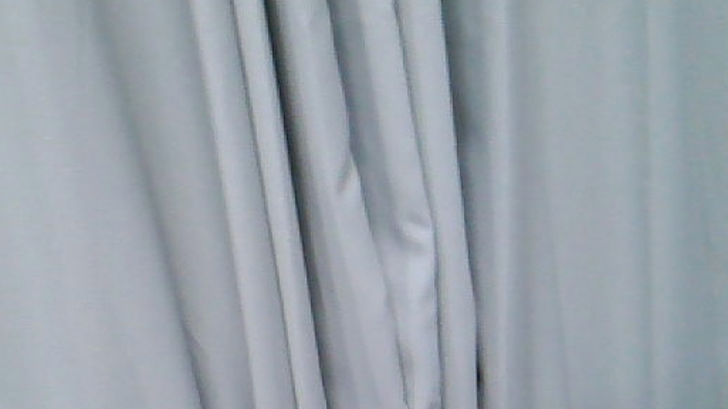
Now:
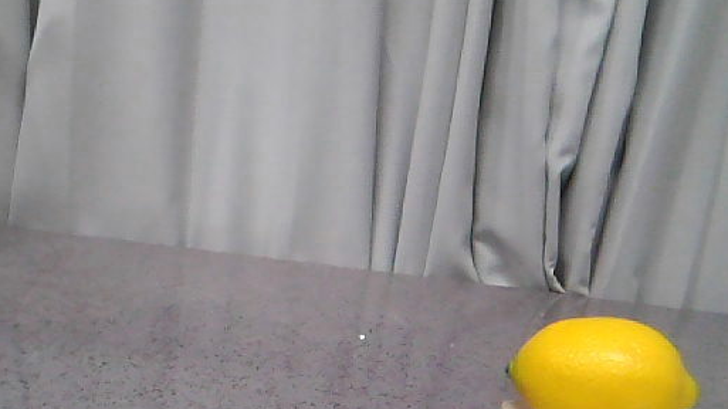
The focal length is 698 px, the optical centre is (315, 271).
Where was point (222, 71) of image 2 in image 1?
out of view
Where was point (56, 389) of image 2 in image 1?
out of view
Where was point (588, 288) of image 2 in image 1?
out of view
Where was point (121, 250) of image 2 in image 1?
out of view
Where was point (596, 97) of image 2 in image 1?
[443, 341]
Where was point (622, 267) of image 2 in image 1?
out of view
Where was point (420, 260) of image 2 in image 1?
out of view
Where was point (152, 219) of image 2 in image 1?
out of view
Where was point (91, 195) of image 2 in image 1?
out of view
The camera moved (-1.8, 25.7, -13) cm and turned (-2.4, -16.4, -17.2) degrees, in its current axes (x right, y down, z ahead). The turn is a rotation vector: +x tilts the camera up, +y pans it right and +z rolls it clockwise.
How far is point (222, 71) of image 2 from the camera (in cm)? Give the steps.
Match in image 1: out of view, so can't triangulate
Depth ~ 70.9 cm
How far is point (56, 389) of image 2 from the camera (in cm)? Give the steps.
Match in image 1: out of view, so can't triangulate
Depth ~ 40.2 cm
